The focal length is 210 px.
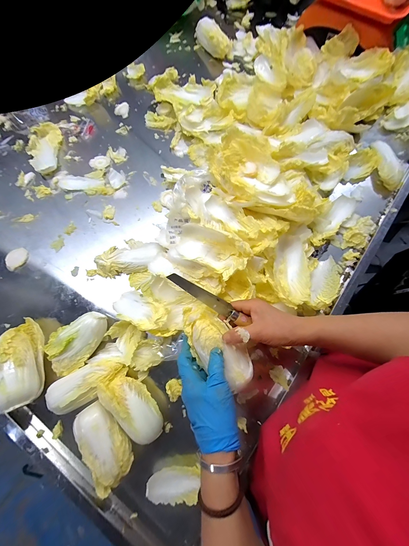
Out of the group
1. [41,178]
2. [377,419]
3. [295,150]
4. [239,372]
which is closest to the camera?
[377,419]

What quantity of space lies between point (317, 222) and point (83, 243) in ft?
1.636

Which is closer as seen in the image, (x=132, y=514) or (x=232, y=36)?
(x=132, y=514)

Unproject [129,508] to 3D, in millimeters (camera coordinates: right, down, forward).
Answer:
(-122, 384, 345)

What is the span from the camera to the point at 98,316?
1.278 feet

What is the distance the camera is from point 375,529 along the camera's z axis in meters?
0.133

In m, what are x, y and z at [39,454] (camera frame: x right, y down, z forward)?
(-0.267, 0.293, 0.343)

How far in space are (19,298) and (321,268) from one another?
617 mm

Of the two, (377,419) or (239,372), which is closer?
(377,419)

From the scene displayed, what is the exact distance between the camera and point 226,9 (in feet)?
2.133

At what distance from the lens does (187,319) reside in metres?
0.328

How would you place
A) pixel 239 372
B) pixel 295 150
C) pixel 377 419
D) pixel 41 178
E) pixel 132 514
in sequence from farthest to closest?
pixel 41 178 > pixel 295 150 > pixel 132 514 > pixel 239 372 > pixel 377 419

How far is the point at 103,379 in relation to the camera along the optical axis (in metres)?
0.350

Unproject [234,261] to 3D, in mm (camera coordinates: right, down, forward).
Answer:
(52, -20, 364)

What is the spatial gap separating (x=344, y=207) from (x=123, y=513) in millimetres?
681

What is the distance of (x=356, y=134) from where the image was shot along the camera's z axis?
20.51 inches

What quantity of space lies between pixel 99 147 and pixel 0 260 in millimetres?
345

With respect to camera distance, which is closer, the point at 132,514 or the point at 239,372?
the point at 239,372

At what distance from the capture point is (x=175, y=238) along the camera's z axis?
428 millimetres

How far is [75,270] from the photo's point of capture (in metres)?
0.443

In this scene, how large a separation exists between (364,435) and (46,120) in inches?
32.44

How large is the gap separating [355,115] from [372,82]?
0.082 m

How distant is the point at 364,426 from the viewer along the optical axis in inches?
6.90
